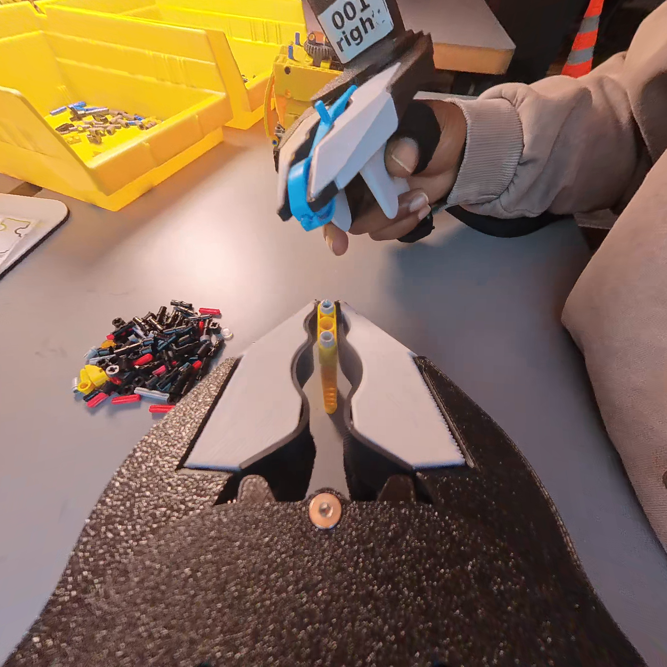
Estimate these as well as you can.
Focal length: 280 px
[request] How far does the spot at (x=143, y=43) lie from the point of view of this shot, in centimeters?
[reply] 33.5 cm
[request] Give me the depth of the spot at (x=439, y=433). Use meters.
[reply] 0.071 m
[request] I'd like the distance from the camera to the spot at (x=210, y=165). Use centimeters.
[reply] 34.9 cm
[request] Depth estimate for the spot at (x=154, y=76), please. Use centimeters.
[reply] 35.8 cm
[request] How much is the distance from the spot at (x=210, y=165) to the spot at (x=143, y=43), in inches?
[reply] 6.2 in
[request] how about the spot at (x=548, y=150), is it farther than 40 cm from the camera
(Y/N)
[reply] N
